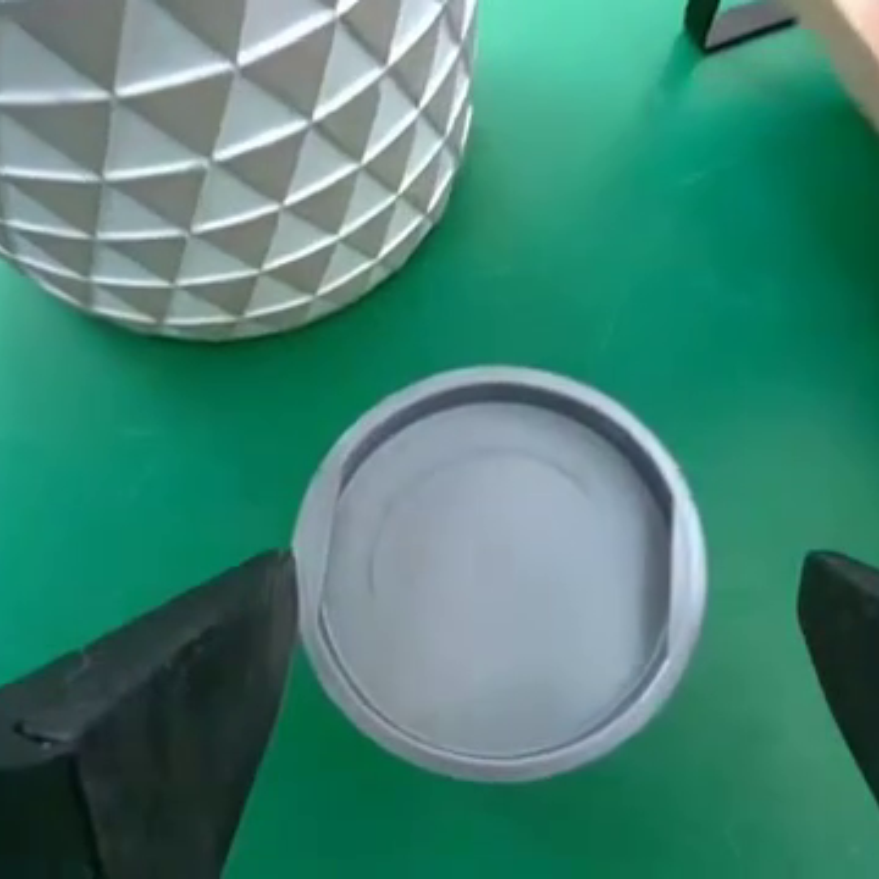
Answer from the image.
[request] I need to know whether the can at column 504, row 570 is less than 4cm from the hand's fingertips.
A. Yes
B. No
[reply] A. Yes
